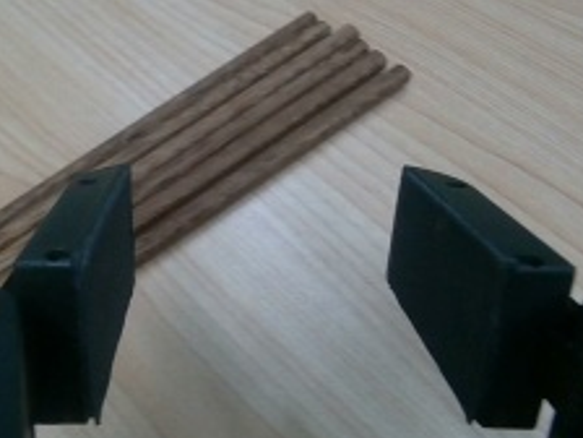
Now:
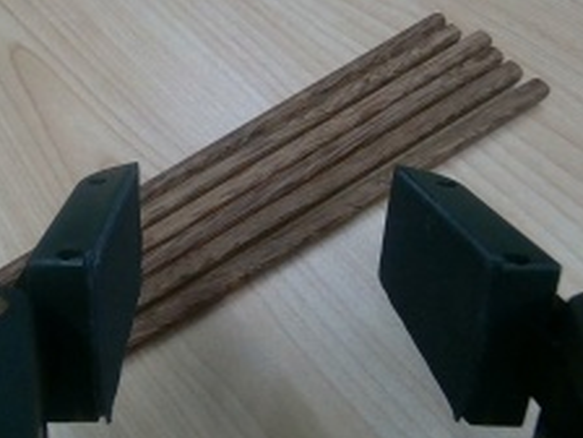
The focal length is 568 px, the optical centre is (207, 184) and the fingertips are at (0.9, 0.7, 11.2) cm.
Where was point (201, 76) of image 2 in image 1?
[87, 88]
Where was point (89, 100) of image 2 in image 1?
out of view
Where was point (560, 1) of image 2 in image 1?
out of view
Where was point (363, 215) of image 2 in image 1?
[237, 203]
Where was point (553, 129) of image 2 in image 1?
[416, 109]
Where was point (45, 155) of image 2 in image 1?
out of view
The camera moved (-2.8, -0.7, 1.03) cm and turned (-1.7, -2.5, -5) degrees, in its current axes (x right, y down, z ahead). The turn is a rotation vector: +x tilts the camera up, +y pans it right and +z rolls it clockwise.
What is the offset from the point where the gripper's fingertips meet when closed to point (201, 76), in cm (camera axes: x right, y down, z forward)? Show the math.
Match in image 1: (87, 88)
Lens distortion: small
With the camera's turn undone = (87, 88) rotated by (1.7, 2.5, 5) degrees = (122, 62)
Parallax in x = 122 − 201 = -79 px
Pixels from centre = 122 − 207 = -85 px
Depth = (focal length × move right − pixels from centre × move ahead) ÷ parallax = (568 × (-2.8) − (-85) × 1.03) ÷ (-79) = (-1590.4 − (-87.55)) ÷ (-79) = -1502.85 ÷ (-79) = 19.0 cm
Right of the camera = (x − centre x) × depth ÷ focal length = (201 − 207) × 19.0 ÷ 568 = -0.2 cm
Down from the camera = (y − centre y) × depth ÷ focal length = (76 − 184) × 19.0 ÷ 568 = -3.6 cm
From the fingertips = (right, down, depth) − fingertips = (-0.2, -3.6, 19.0) − (0.9, 0.7, 11.2) = (-1.1, -4.3, 7.8) cm
Between the fingers? no
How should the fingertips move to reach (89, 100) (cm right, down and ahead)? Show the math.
Match in image 1: out of view, so can't triangulate
Depth ≈ 18.1 cm
Right of the camera = (x − centre x) × depth ÷ focal length = (89 − 207) × 18.1 ÷ 568 = -3.8 cm
Down from the camera = (y − centre y) × depth ÷ focal length = (100 − 184) × 18.1 ÷ 568 = -2.7 cm
From the fingertips = (right, down, depth) − fingertips = (-3.8, -2.7, 18.1) − (0.9, 0.7, 11.2) = (-4.7, -3.4, 6.9) cm
Between the fingers? no
